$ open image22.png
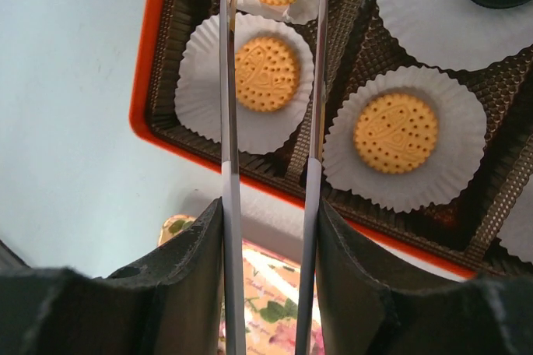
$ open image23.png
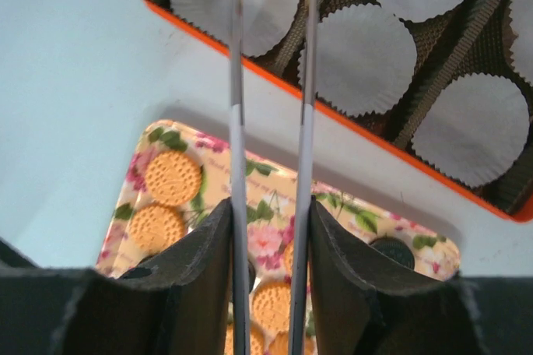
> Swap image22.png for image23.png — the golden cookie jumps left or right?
left
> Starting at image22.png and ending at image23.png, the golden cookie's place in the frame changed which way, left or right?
left
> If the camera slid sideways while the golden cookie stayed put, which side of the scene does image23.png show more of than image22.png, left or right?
right
